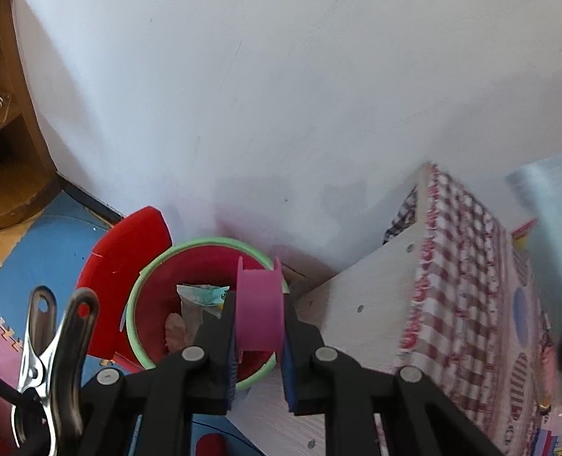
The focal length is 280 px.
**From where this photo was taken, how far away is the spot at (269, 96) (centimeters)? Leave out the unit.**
30.7

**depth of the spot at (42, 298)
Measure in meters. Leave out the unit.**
0.050

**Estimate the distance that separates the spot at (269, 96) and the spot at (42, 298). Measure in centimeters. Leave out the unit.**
31.5

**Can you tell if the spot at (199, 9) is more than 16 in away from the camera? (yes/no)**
no

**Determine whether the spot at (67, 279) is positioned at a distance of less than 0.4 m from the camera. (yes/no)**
no

